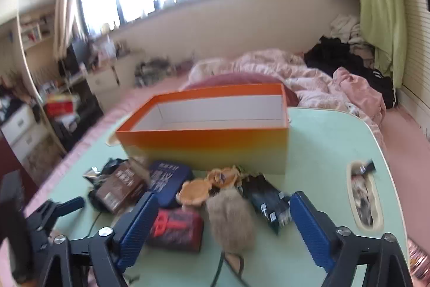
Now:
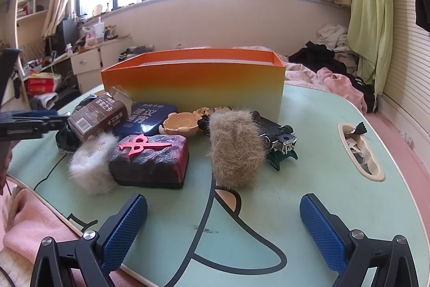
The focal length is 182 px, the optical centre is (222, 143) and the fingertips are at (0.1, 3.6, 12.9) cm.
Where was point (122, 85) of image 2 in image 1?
[138, 145]
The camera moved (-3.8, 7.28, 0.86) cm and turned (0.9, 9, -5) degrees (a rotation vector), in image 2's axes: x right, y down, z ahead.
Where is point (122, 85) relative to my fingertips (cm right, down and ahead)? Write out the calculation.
In image 1: (138, 145)
Lens distortion: too large to triangulate
Depth ≈ 20.1 cm
Right of the camera ≈ -12.8 cm
Down from the camera ≈ -7.5 cm
From the fingertips = (right, down, depth) - fingertips = (-12.8, -7.5, 20.1) - (0.1, 3.6, 12.9) = (-12.9, -11.1, 7.2) cm
Would the fingertips close on that exact spot? no
